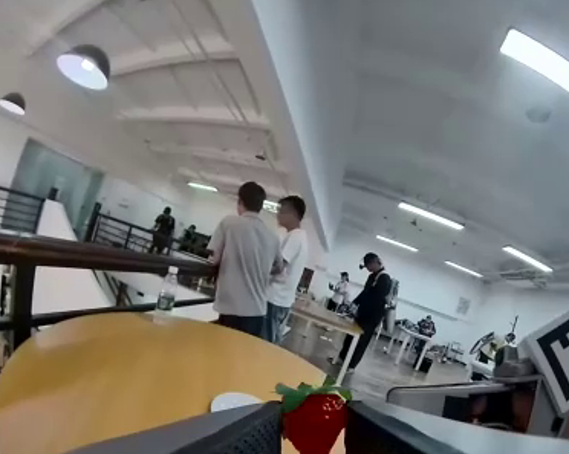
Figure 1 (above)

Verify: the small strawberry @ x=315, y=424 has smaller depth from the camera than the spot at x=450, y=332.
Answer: Yes
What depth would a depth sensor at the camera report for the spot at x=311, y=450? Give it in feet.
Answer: 0.2 feet or so.
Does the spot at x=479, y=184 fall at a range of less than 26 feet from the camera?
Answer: Yes
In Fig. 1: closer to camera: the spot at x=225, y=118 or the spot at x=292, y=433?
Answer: The spot at x=292, y=433 is closest.
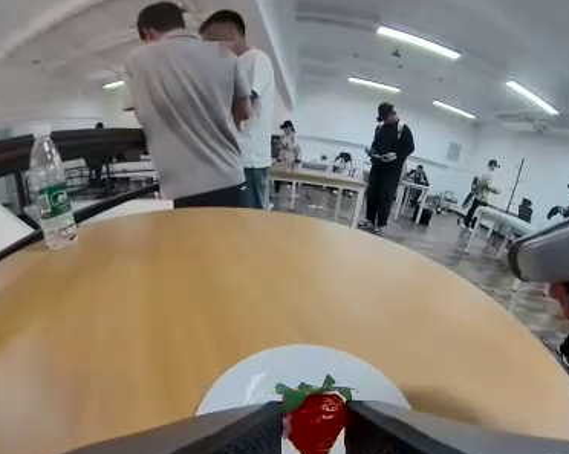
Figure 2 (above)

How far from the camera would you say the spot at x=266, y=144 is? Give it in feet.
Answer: It's 4.3 feet away.
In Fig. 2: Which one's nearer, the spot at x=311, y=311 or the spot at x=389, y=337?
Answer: The nearer one is the spot at x=389, y=337.
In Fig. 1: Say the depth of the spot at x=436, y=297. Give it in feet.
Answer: About 17.7 feet.
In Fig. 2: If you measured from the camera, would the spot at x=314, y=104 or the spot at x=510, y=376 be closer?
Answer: Pretty sure it's the spot at x=510, y=376.
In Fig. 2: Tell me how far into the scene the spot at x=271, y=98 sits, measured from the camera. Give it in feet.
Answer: Depth: 4.1 feet.
